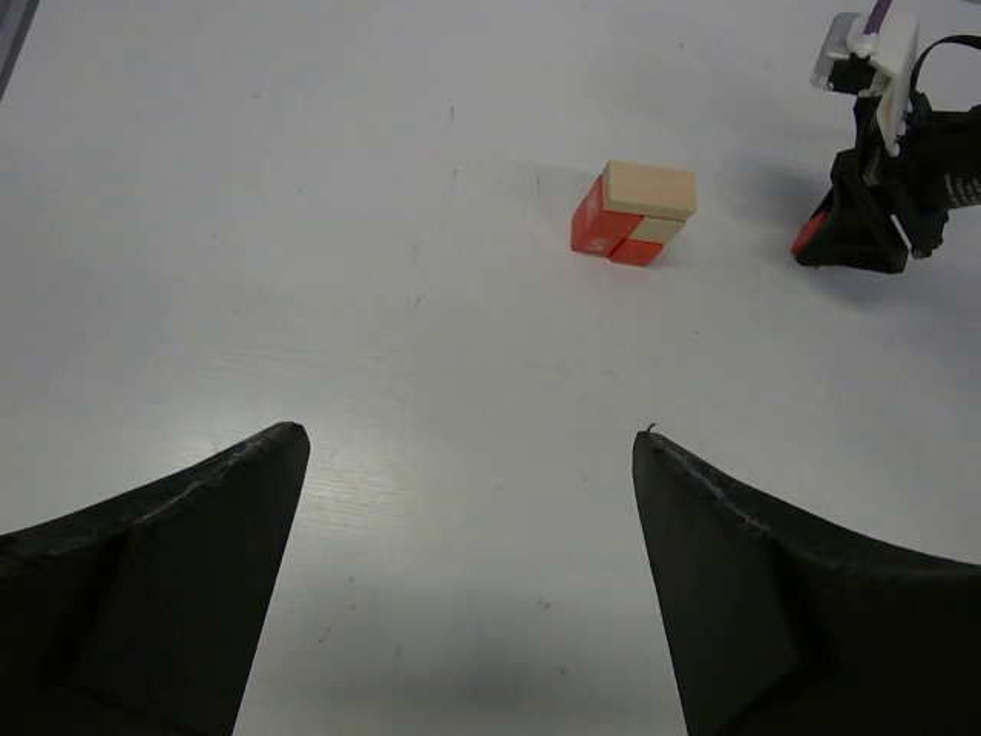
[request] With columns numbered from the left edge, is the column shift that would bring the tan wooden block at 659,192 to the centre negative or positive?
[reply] Negative.
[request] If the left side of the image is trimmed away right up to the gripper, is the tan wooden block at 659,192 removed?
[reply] No.
